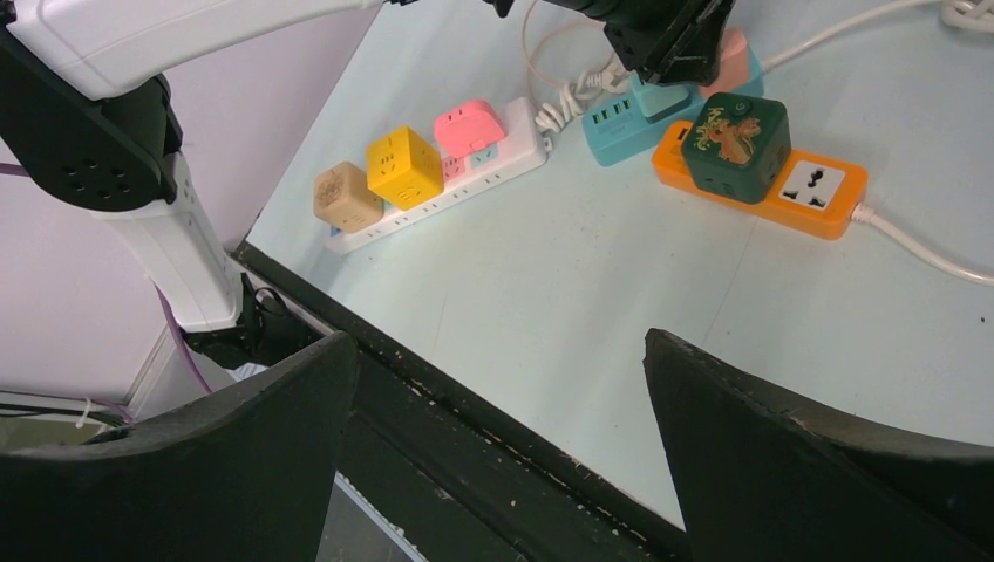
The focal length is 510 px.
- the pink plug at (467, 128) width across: 0.068 metres
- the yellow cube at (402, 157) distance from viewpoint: 0.522 metres
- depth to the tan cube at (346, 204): 0.553 metres
